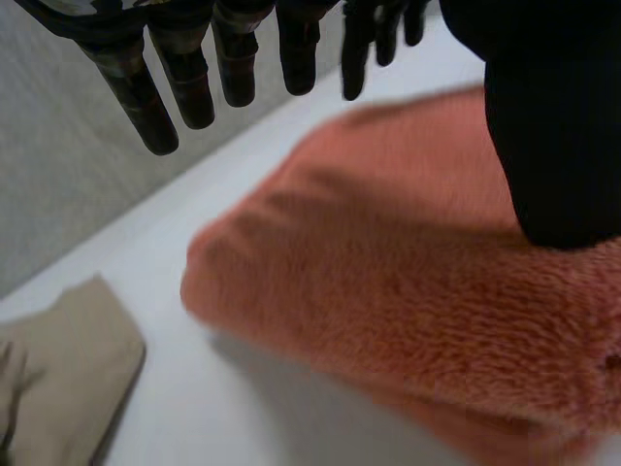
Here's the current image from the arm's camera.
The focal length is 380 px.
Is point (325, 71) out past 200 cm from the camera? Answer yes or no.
no
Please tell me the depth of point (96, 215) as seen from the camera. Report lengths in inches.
22.5 in
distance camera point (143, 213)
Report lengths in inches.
20.9 in
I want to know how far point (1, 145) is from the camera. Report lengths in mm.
493 mm
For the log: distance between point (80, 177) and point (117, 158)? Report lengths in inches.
2.3 in
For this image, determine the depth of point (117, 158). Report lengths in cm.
57.3 cm
